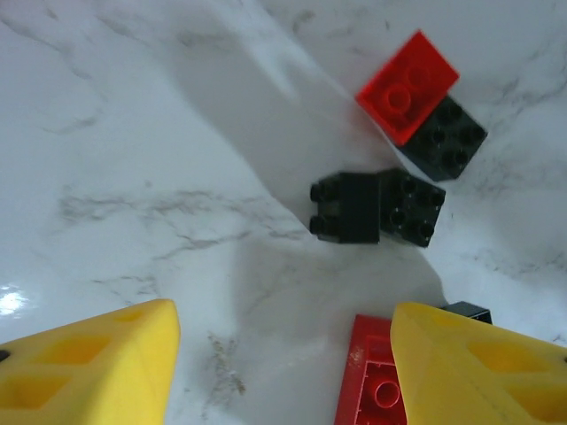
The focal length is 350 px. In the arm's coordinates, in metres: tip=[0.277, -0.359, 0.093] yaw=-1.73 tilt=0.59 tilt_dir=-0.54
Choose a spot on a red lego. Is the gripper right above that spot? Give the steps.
Red lego: at (414, 81)
Where the gripper would land: (247, 274)
Gap right in the picture ≈ 0.078 m
Gap up in the picture ≈ 0.096 m
Picture right, in the arm's axes = (cos(yaw), sin(yaw)) = (cos(-1.73), sin(-1.73)) = (-0.159, -0.987)
Picture up, in the arm's axes = (-sin(yaw), cos(yaw)) = (0.987, -0.159)
Move = gap right × picture right + gap up × picture up = 0.078 × (-0.159, -0.987) + 0.096 × (0.987, -0.159) = (0.082, -0.092) m
Target = tip + move = (0.277, -0.359) + (0.082, -0.092) = (0.359, -0.451) m
Length of the move = √(0.082² + (-0.092)²) = 0.123 m
Lined up (within 0.02 m)? 0.123 ≥ 0.02, so no
